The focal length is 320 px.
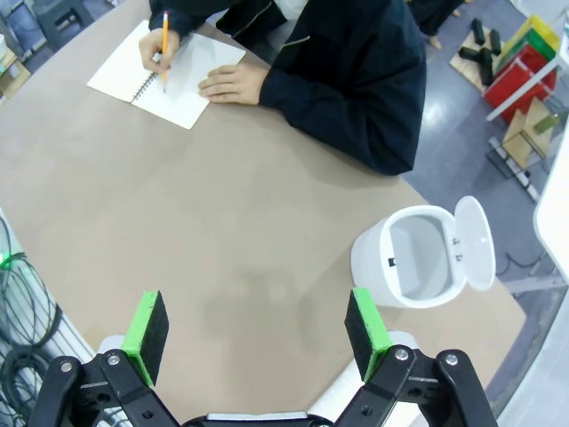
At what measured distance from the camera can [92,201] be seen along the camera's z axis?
1.634 ft

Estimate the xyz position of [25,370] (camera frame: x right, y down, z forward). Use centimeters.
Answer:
(-61.7, 35.4, 52.1)

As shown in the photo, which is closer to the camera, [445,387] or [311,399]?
[445,387]

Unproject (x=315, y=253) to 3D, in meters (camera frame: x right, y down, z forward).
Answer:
(0.047, 0.051, 0.514)

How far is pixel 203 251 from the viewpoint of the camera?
498 mm

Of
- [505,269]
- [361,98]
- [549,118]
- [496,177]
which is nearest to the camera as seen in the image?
[361,98]

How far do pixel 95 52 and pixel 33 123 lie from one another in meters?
0.209

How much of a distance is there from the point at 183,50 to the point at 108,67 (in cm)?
16.8

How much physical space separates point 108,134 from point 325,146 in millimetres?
403

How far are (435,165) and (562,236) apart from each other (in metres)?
1.069

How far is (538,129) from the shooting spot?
4.185 feet

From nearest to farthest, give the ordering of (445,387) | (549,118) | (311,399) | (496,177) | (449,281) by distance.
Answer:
(445,387), (449,281), (311,399), (549,118), (496,177)

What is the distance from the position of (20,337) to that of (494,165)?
226.5 cm

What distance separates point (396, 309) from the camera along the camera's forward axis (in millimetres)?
505

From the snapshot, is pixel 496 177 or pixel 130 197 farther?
pixel 496 177

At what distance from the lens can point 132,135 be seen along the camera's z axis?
0.530 meters

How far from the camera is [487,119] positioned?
1689mm

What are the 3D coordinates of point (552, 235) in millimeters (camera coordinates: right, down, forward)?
(631, 34, 575)

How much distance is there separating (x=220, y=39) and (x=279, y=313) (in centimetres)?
54.9

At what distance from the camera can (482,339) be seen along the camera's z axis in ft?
1.656

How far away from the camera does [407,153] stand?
1.645 ft

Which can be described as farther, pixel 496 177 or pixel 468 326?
pixel 496 177

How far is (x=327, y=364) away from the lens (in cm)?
47.6
